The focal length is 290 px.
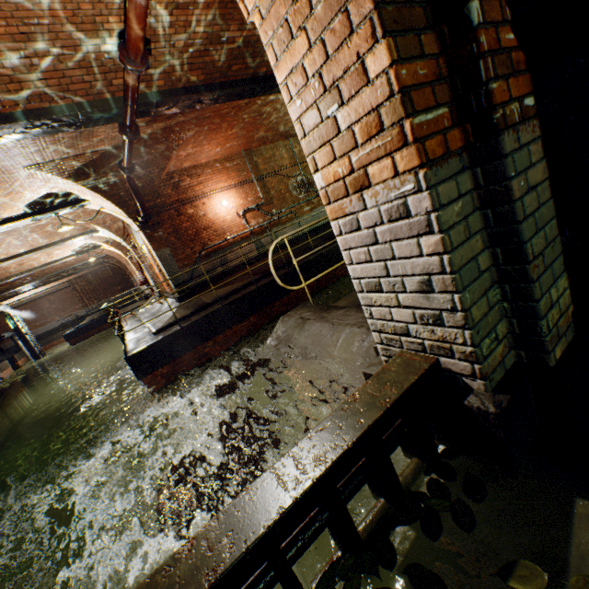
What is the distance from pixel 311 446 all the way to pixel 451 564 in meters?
0.75

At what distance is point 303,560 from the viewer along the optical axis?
1623mm

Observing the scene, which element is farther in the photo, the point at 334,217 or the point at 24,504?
the point at 24,504

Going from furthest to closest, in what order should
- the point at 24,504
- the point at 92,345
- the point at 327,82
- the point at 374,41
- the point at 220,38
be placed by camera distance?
the point at 92,345 → the point at 24,504 → the point at 220,38 → the point at 327,82 → the point at 374,41

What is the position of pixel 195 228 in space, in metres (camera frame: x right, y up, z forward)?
(-3.48, 2.31, 10.36)

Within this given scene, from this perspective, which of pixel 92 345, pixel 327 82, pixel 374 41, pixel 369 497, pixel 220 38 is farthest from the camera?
pixel 92 345

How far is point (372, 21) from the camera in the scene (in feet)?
3.49

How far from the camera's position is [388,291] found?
163 cm

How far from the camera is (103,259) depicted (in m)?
25.5

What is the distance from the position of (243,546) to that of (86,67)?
5958mm

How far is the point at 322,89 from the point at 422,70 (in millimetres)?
434

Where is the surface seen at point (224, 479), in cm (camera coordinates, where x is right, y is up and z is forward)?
(-58, -154, 244)

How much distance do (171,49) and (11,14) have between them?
6.52 ft

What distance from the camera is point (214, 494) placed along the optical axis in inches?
91.0

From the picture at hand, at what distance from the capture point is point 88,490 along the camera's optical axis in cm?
1227

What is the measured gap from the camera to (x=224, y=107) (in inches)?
295

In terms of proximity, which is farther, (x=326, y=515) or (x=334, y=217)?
(x=334, y=217)

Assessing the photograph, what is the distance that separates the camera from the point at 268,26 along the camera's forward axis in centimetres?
144

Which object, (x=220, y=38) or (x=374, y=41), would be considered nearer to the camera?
(x=374, y=41)

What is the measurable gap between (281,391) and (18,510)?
1729cm

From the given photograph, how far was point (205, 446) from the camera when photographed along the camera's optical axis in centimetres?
339

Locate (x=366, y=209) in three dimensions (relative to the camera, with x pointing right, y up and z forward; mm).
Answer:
(364, 429, 1482)

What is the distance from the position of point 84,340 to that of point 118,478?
65.5 ft
